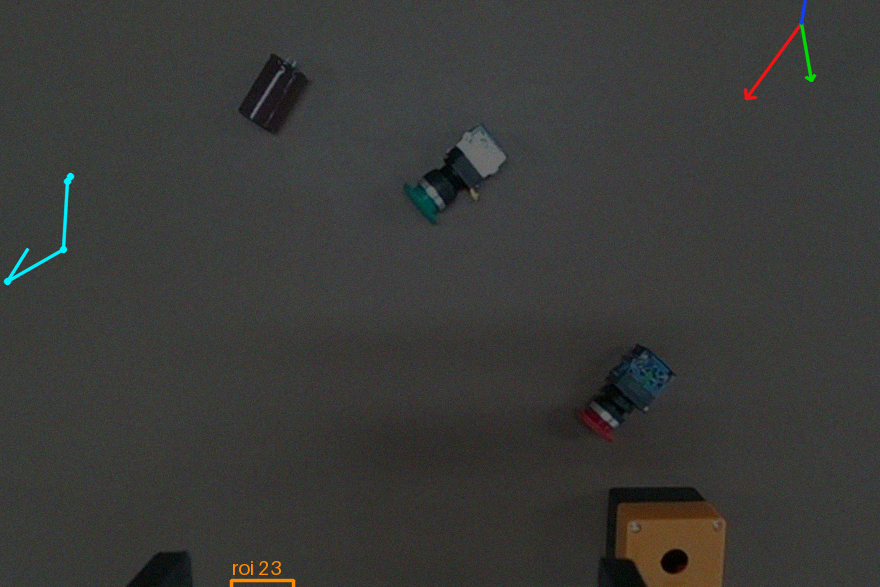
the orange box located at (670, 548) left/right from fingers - Right: 0.189 m
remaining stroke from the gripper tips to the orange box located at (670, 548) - 0.352 m
